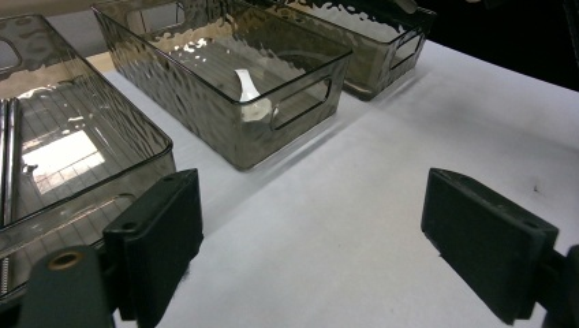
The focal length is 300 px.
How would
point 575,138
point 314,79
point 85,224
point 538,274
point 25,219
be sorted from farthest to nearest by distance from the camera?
point 575,138
point 314,79
point 85,224
point 25,219
point 538,274

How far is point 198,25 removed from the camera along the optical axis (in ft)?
1.44

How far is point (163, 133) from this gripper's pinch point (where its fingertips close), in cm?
12.2

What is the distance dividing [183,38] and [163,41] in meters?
0.03

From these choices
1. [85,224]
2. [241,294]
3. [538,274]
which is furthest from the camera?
[85,224]

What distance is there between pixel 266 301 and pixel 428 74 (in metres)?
0.40

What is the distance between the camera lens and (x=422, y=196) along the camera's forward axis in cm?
27.3

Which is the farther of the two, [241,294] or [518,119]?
[518,119]

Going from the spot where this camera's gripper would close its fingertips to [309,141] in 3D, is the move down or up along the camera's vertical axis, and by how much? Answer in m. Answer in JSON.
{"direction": "up", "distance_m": 0.032}

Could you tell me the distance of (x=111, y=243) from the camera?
0.205 ft

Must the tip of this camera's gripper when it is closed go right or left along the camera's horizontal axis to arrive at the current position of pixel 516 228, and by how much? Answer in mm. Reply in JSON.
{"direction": "right", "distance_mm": 40}

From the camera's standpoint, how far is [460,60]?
486 millimetres

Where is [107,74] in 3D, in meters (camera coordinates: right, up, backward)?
(-0.231, 0.114, -0.373)

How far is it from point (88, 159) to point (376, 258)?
0.866 ft

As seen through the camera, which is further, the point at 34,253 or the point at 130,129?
the point at 130,129

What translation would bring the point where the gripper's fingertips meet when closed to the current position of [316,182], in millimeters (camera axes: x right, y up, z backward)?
(15, -9, -160)

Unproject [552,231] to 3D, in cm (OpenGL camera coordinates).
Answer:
(5.5, -1.4, -6.1)

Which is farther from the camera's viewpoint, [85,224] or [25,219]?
[85,224]

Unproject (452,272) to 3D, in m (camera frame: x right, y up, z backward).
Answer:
(0.123, -0.082, -0.222)

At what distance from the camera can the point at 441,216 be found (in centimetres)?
8.7

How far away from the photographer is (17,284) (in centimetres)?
18.8

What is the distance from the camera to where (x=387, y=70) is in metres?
0.36

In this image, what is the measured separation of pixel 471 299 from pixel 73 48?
1.240 feet

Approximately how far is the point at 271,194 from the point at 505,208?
20.2cm

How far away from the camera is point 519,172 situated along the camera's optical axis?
306mm

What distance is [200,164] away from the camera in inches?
10.90

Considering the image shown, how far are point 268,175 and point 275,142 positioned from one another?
0.107ft
